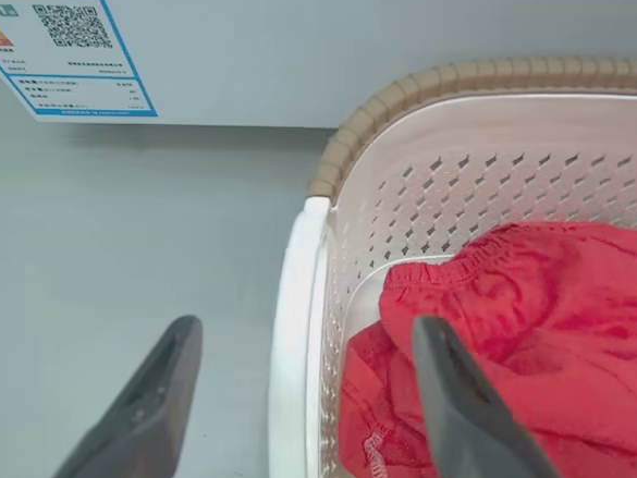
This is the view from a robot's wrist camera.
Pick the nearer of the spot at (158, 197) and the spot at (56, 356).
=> The spot at (56, 356).
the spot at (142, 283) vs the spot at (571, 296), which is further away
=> The spot at (142, 283) sits farther back.
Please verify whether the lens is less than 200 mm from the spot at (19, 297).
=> no
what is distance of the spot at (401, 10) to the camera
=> Looks like 234 mm.
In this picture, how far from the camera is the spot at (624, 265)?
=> 230 mm.
